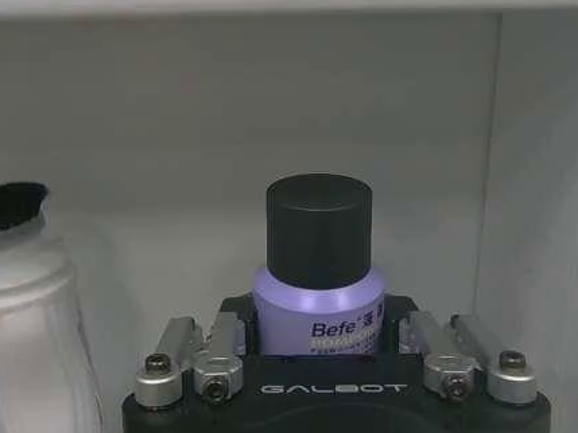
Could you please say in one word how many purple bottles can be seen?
One
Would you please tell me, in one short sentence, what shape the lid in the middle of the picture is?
The lid is cylindrical.
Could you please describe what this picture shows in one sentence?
A purple bottle with a black lid stands between the jaws of a black and silver robot gripper, with a whitish container to the left and plain pale walls behind.
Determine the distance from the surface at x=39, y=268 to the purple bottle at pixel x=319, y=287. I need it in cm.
roughly 10.1 cm
